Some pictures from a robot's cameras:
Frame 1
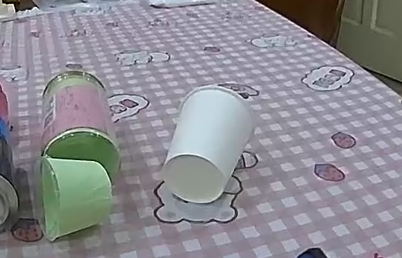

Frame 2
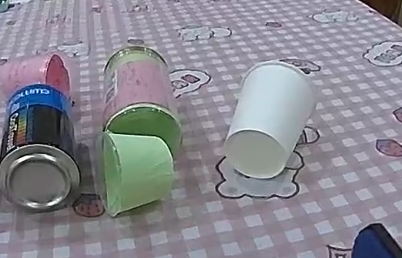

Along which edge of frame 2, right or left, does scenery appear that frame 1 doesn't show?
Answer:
left
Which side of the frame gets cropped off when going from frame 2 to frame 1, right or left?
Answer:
left
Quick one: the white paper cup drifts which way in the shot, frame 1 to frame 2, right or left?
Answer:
right
